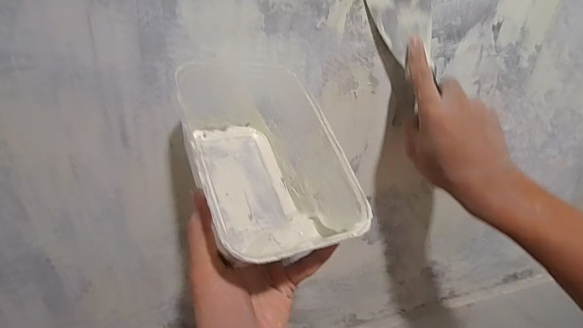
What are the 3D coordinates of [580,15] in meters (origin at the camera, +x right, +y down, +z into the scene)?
(0.343, -0.177, 0.429)

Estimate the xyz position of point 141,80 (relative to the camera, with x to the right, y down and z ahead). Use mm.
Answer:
(-140, -78, 343)

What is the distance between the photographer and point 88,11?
0.307 metres

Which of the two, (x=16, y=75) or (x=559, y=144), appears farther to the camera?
(x=559, y=144)

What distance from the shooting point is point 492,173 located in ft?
1.077

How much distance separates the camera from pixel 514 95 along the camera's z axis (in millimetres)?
464

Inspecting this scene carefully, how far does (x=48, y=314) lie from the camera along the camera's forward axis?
44.1 cm

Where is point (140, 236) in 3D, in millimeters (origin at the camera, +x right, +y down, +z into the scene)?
(-171, 83, 414)

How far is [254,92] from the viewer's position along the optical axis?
0.366 metres

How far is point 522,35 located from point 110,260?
1.797ft

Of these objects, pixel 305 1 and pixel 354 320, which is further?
pixel 354 320

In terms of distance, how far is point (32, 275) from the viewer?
16.03 inches

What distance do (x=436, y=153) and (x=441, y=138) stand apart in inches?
0.60

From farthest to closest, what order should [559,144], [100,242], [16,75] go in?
[559,144] > [100,242] > [16,75]

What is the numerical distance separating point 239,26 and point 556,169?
1.696ft

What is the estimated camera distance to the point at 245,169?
1.112 ft

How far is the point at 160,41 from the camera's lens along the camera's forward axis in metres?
0.332

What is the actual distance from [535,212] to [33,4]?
17.92 inches

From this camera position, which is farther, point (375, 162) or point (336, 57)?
point (375, 162)

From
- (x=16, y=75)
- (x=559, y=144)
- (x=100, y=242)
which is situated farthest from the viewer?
(x=559, y=144)

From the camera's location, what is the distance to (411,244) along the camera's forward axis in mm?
548

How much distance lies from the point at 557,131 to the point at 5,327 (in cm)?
76.2

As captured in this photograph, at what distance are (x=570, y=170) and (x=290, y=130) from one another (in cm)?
48.9
